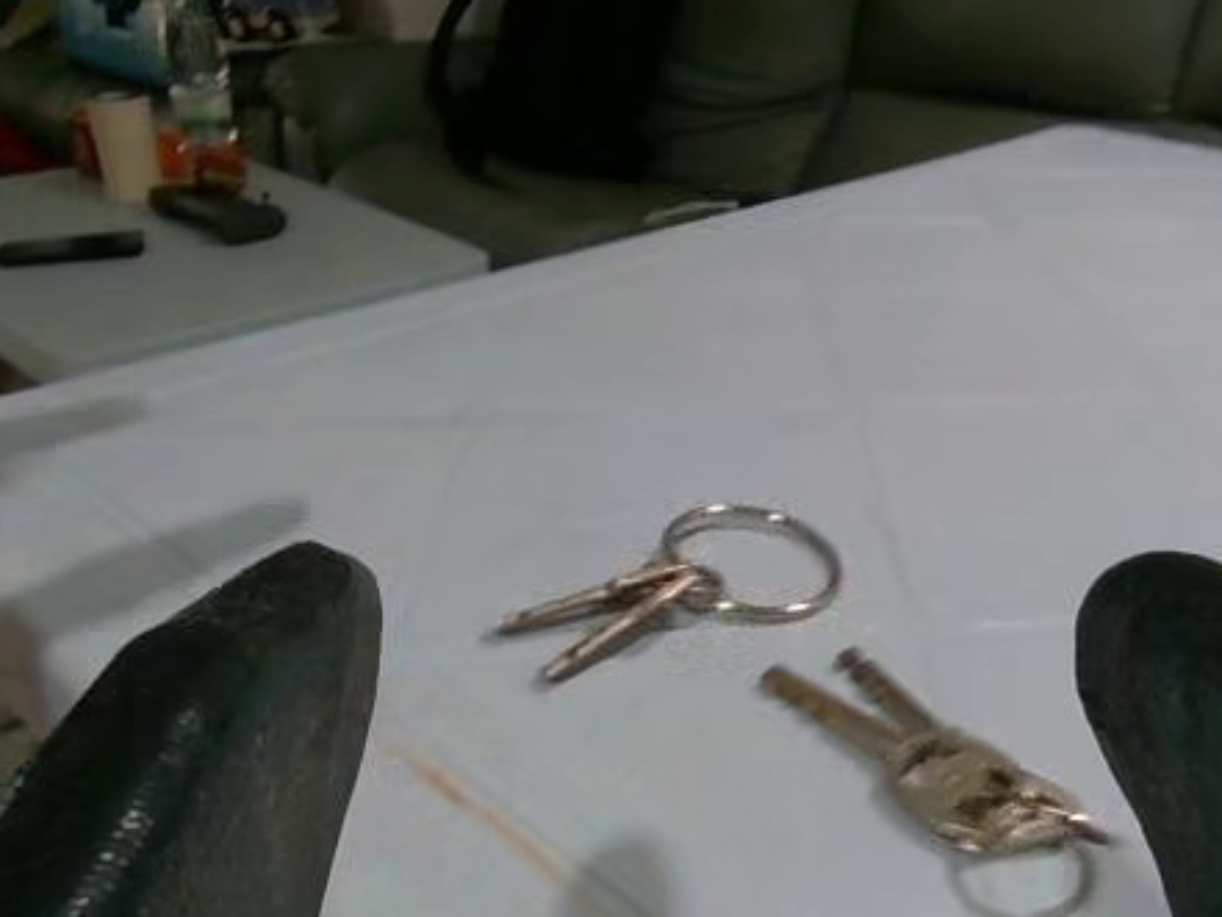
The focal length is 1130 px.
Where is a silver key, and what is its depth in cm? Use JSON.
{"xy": [957, 785], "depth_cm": 20.2}
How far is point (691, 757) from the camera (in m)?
0.210
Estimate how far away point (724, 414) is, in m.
0.342
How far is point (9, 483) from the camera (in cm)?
27.8
